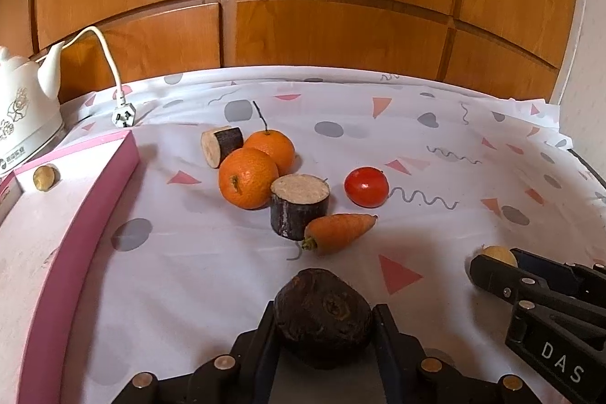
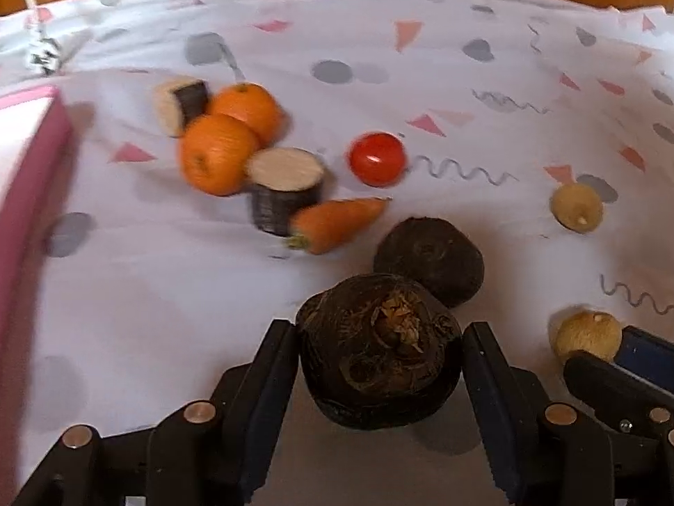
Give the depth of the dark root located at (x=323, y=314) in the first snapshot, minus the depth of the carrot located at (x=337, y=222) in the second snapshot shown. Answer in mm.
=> -80 mm
